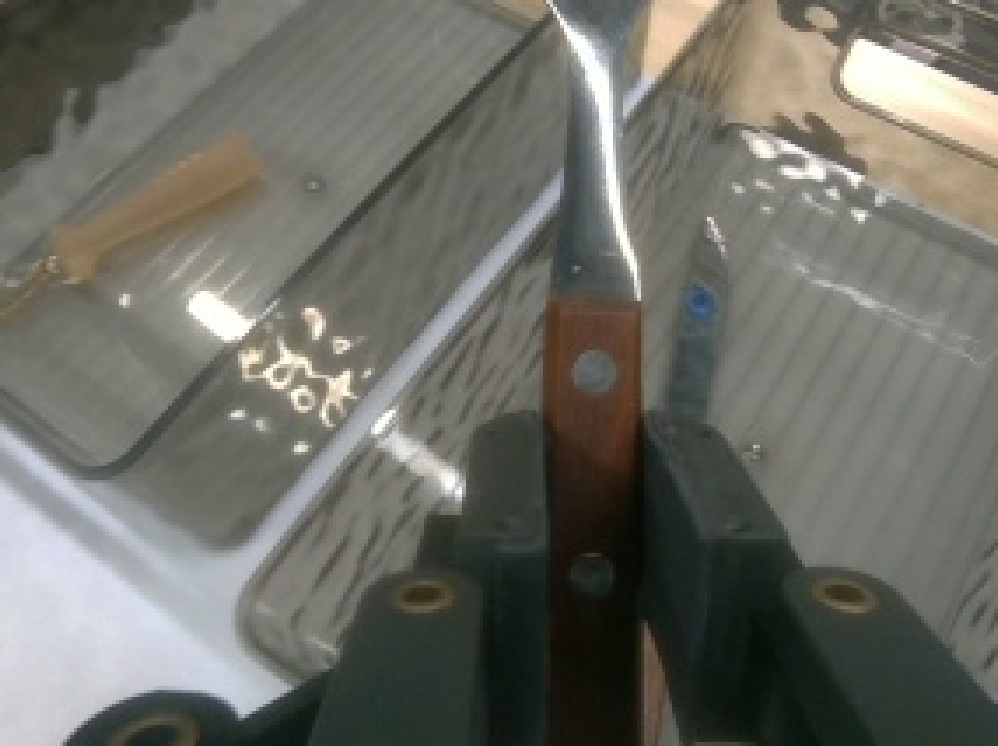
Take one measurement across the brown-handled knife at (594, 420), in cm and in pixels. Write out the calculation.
Physical span: about 1.1 cm
Edge pixels: (548, 420), (639, 420)
Span in pixels = 639 - 548 = 91 px
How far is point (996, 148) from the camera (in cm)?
25.6
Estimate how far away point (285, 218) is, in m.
0.291
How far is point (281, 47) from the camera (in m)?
0.328
